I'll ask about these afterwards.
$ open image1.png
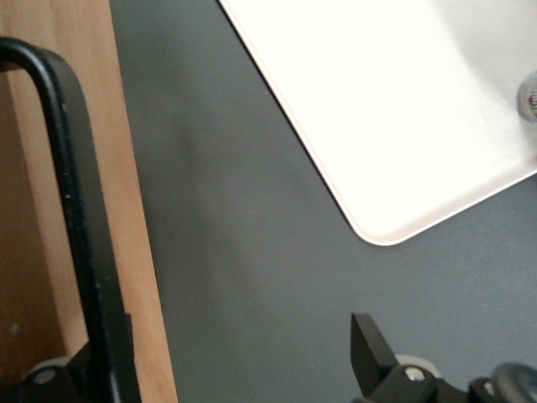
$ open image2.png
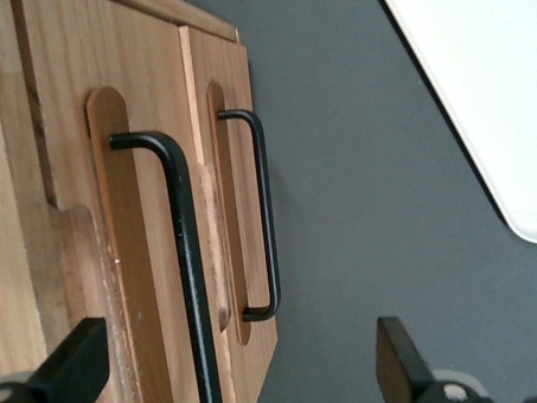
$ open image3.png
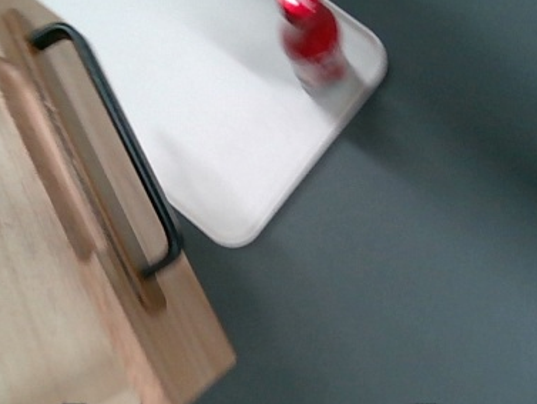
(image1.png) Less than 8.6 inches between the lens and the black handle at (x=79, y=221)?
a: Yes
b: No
a: Yes
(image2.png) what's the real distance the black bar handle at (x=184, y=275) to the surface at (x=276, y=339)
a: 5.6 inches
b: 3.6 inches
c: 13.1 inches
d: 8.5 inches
c: 13.1 inches
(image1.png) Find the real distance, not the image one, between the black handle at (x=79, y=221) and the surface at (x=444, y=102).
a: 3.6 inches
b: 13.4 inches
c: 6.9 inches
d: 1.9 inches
b: 13.4 inches
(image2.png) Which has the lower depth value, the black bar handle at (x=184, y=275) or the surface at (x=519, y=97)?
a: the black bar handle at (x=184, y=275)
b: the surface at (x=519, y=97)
a: the black bar handle at (x=184, y=275)
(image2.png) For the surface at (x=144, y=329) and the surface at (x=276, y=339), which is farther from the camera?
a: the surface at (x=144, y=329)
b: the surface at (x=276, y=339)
b: the surface at (x=276, y=339)
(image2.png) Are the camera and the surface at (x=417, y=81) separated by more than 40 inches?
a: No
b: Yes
a: No
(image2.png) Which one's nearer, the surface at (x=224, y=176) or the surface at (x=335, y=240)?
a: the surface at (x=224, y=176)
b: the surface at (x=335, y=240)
a: the surface at (x=224, y=176)
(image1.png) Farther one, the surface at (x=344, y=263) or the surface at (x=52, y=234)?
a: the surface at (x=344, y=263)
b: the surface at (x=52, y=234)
a: the surface at (x=344, y=263)
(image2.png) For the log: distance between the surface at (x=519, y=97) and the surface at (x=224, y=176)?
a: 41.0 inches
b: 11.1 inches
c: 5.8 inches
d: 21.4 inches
b: 11.1 inches
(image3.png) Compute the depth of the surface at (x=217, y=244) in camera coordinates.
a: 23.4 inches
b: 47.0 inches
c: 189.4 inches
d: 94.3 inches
a: 23.4 inches
